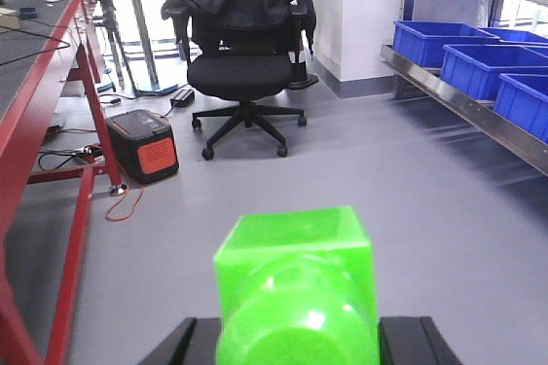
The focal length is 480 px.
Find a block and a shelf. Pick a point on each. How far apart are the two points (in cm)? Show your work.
Block: pixel (292, 273), depth ≈ 9.1 cm
Shelf: pixel (487, 130), depth ≈ 200.0 cm
Difference in the image plane ≈ 85.2 cm
Depth difference = 200.0 - 9.1 = 190.9 cm
Total distance = √(difference in the image plane² + depth difference²) = √(85.2² + 190.9²) = 209.0 cm
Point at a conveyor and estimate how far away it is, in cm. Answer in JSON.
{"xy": [34, 88], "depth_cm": 113.0}
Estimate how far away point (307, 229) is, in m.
0.106
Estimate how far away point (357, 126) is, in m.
2.699
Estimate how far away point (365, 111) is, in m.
2.862
